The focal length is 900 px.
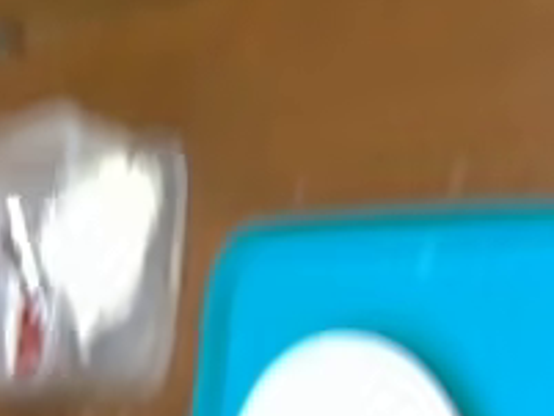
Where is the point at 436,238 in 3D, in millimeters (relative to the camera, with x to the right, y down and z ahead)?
(94, 17, 522)

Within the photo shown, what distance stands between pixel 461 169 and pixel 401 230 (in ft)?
0.172

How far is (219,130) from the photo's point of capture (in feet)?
2.269

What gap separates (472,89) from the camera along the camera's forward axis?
0.532 meters

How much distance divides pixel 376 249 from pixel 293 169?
0.103 meters

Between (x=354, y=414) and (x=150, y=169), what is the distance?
0.271m

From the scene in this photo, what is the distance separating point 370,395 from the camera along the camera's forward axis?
535 millimetres

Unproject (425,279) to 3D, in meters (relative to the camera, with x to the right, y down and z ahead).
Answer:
(0.088, 0.041, 0.526)

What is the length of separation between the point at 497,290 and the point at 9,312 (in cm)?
48.4

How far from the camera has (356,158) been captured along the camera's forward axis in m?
0.587

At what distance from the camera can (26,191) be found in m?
0.848

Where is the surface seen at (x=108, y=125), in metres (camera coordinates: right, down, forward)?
(-0.146, -0.074, 0.802)

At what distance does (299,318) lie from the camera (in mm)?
590

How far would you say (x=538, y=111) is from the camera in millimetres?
497

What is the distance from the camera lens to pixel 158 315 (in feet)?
2.272

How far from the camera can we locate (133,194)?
0.719 metres
